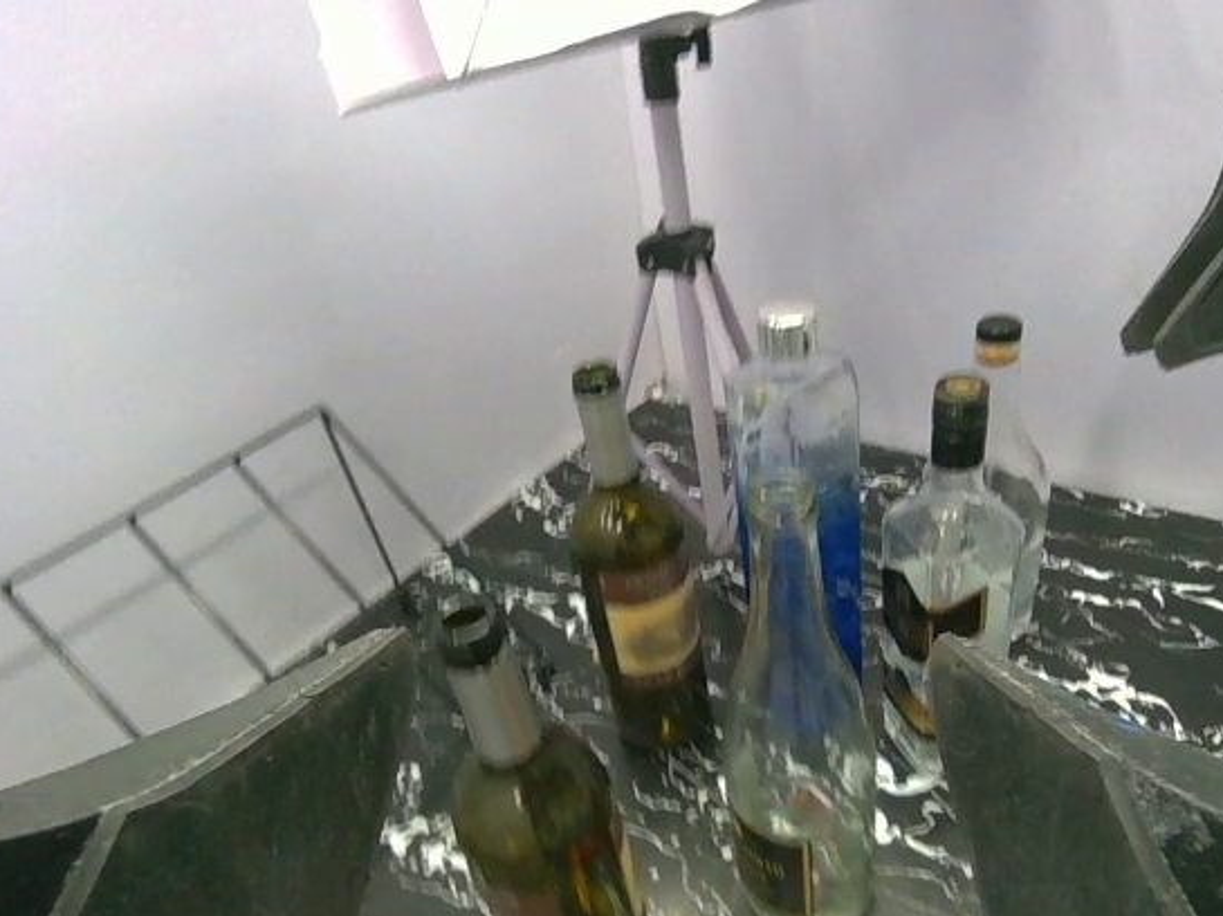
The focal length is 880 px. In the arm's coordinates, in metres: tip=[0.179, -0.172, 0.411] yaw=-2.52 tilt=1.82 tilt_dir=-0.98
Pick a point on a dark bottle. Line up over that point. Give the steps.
Dark bottle: at (541, 831)
Where the gripper would land: below the image
Gap right in the image ≈ -0.082 m
Gap up in the image ≈ 0.125 m
Image right, in the arm's axes = (cos(yaw), sin(yaw)) = (cos(-2.52), sin(-2.52)) = (-0.813, -0.582)
Image up, in the arm's axes = (-sin(yaw), cos(yaw)) = (0.582, -0.813)
Move = gap right * image right + gap up * image up = -0.082 * (-0.813, -0.582) + 0.125 * (0.582, -0.813) = (0.139, -0.054) m
Target = tip + move = (0.179, -0.172) + (0.139, -0.054) = (0.318, -0.226) m
Length of the move = sqrt(0.139^2 + (-0.054)^2) = 0.149 m
Already lined up (within 0.02 m)? 0.149 >= 0.02, so no
